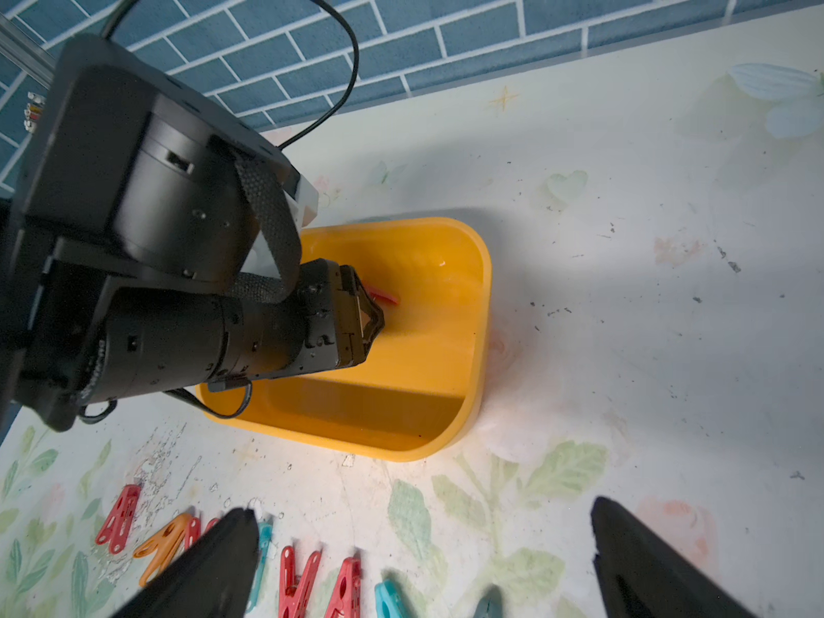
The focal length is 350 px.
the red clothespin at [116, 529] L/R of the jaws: left
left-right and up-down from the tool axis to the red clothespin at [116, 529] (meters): 0.297 to the left; 0.237 down
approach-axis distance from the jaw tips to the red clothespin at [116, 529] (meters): 0.156
